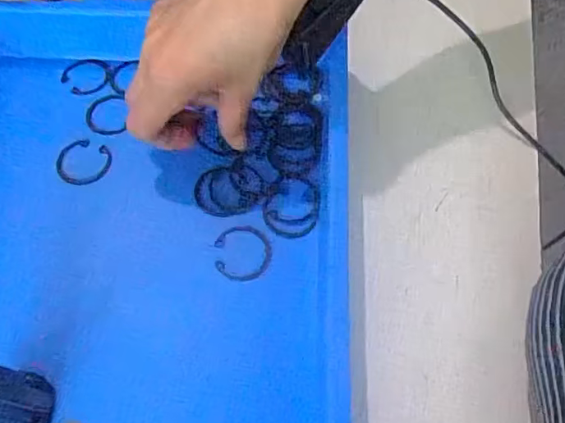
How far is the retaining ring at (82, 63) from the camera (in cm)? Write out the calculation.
Opposite edges: (60, 79), (109, 79)
Actual size ≈ 3.7 cm
Size in the image = 109 - 60 = 49 px
Focal length ≈ 510 px
Depth = focal length · actual size / size in the image = 510 · 3.7 / 49 = 38.5 cm
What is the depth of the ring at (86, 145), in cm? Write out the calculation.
Opposite edges: (55, 161), (112, 161)
Actual size ≈ 3.9 cm
Size in the image = 112 - 55 = 57 px
Depth = focal length · actual size / size in the image = 510 · 3.9 / 57 = 34.9 cm
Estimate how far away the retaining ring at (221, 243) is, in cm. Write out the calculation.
Opposite edges: (214, 245), (271, 245)
Actual size ≈ 3.6 cm
Size in the image = 271 - 214 = 57 px
Depth = focal length · actual size / size in the image = 510 · 3.6 / 57 = 32.2 cm
